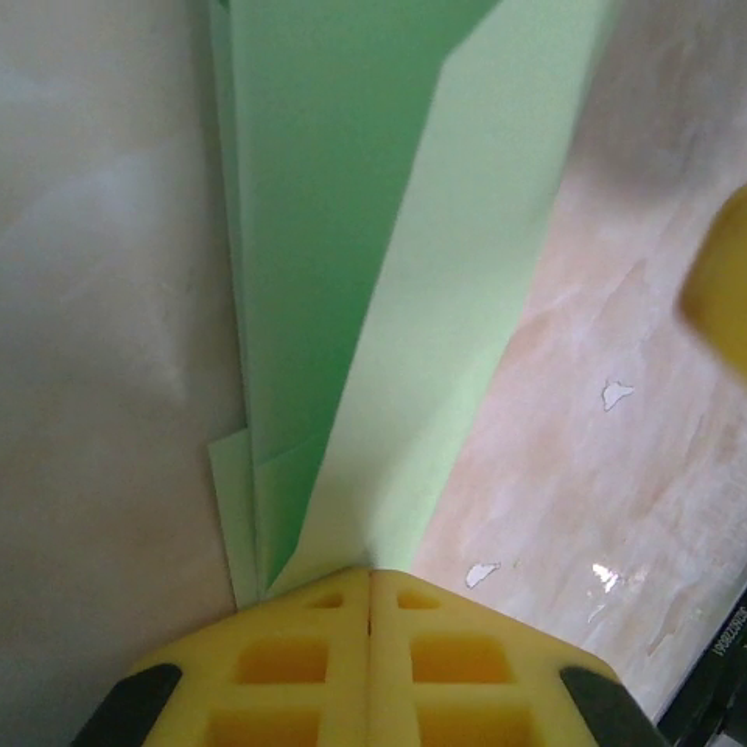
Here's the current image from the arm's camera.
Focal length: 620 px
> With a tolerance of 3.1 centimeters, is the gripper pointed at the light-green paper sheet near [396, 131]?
No
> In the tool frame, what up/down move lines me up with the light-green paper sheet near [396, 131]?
6.7 centimeters up
